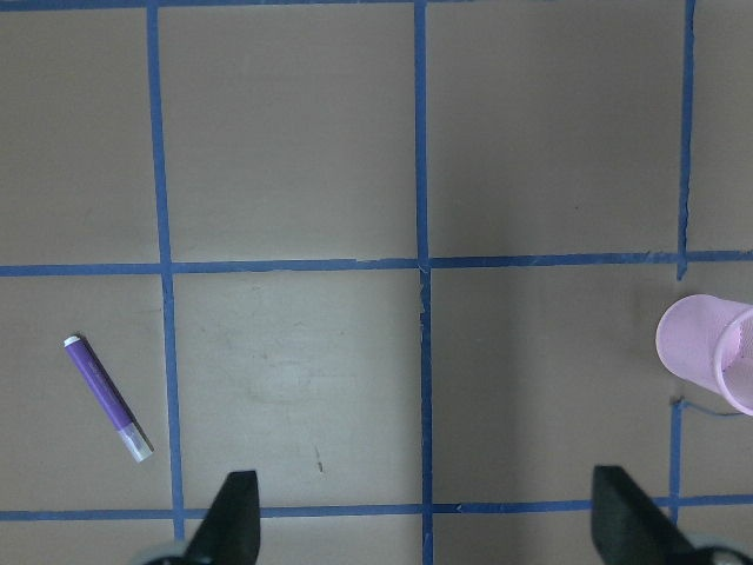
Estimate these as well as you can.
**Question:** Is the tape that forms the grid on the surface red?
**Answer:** No, the tape that forms the grid is blue.

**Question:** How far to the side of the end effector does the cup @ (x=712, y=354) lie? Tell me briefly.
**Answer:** It comes to 0.243 meters to the right.

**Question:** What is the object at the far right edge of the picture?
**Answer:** It is a pink cup lying on its side.

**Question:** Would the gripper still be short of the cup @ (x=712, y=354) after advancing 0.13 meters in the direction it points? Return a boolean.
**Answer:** true

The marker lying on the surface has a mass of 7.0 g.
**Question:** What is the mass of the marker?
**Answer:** 7.0 g

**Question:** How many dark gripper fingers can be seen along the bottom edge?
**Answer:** There are two dark gripper fingers.

